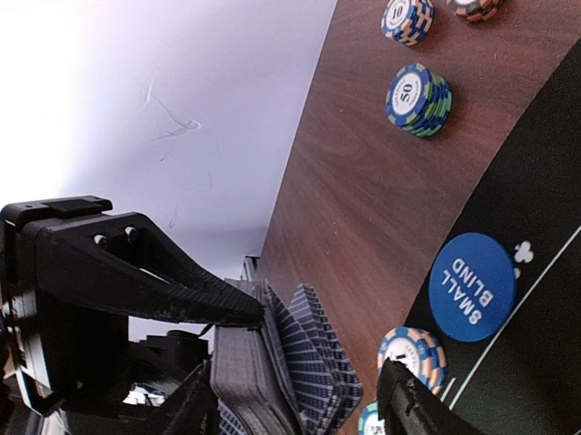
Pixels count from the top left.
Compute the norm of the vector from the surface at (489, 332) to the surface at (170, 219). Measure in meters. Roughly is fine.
About 0.48 meters.

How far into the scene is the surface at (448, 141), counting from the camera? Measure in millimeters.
About 151 millimeters.

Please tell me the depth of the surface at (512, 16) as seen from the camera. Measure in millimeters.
About 105 millimeters.

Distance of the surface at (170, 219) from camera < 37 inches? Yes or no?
Yes.

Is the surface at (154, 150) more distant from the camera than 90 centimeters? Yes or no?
No.

